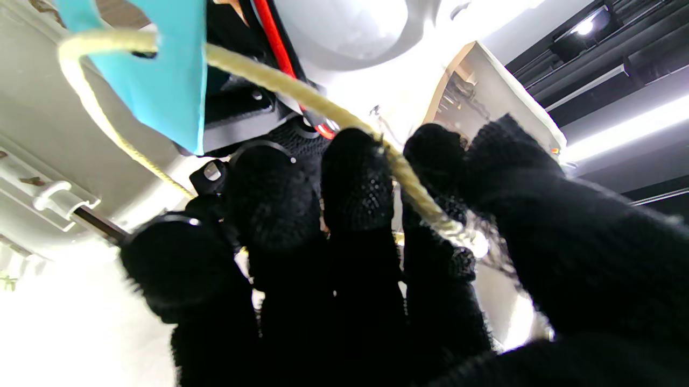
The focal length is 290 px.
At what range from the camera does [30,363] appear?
1.056 feet

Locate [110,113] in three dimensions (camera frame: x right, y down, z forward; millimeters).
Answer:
(-179, -66, 224)

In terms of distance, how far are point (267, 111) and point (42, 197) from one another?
18.0cm

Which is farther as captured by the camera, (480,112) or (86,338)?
(480,112)

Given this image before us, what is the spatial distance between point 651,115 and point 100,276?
10.930ft

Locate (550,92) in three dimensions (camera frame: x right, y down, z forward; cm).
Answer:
(213.1, -108.5, 298.3)

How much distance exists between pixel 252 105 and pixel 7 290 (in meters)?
0.430

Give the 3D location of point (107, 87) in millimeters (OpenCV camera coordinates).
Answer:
(-181, -86, 225)

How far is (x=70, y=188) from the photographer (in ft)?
0.655

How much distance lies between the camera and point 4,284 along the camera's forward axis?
0.327 meters

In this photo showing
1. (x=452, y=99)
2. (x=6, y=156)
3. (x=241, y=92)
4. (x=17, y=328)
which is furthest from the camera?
(x=452, y=99)

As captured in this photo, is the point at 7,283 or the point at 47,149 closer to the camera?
the point at 47,149

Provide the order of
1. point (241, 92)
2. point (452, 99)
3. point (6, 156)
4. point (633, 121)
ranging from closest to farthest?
point (241, 92) < point (6, 156) < point (452, 99) < point (633, 121)

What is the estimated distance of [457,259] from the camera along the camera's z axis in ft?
0.312

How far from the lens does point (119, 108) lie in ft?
0.745

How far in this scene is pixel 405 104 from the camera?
0.729 meters

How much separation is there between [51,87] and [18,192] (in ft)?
0.261

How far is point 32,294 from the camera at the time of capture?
337mm

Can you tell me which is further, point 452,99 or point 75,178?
point 452,99

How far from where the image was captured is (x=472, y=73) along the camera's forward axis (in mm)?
937

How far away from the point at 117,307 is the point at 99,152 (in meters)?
0.258

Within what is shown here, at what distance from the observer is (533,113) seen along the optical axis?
3.192ft
